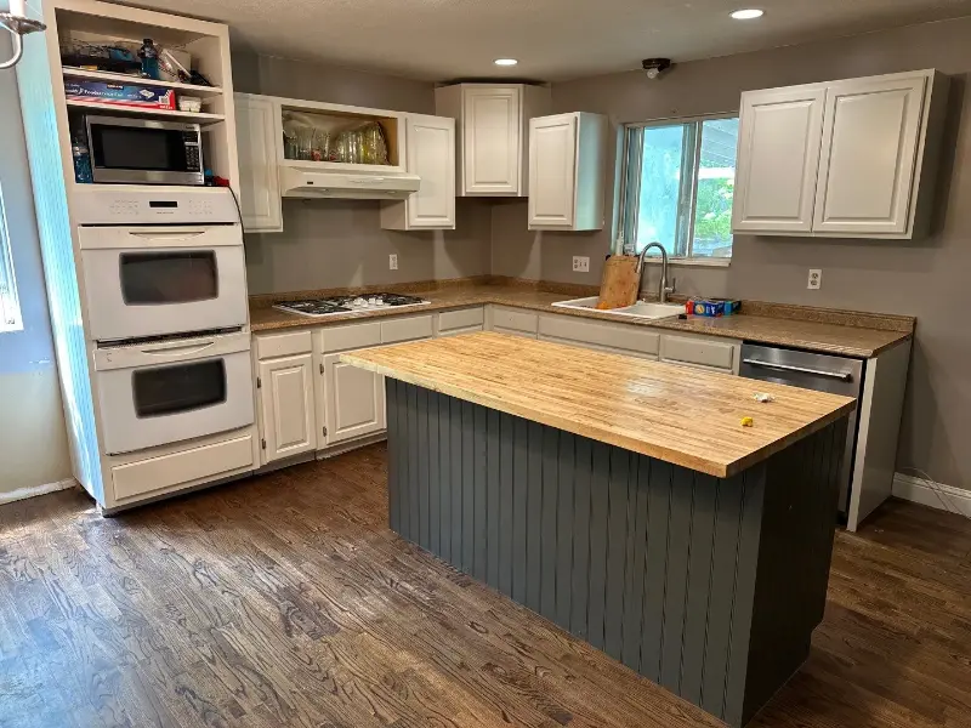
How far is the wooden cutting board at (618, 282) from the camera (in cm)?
434.8
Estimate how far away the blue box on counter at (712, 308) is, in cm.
384.1
